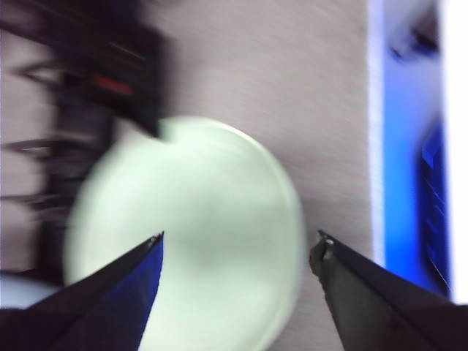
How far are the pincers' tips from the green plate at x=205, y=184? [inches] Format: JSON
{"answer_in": 7.6}
